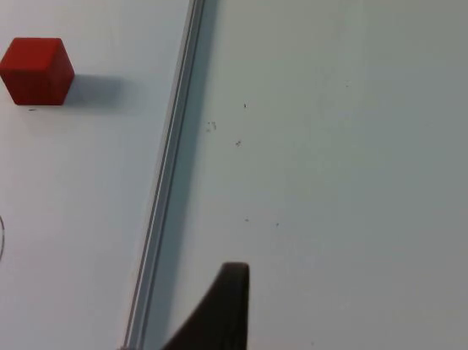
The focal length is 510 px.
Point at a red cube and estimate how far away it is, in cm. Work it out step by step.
Position in the image: (36, 71)
Opposite edges: (37, 38), (37, 105)
Size in pixels = 105 - 38 = 67 px
Actual size: about 6.7 cm
Depth = focal length * actual size / size in pixels = 510 * 6.7 / 67 = 51.0 cm
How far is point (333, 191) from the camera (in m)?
0.471
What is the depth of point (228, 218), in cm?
45.4
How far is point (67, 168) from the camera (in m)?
0.488
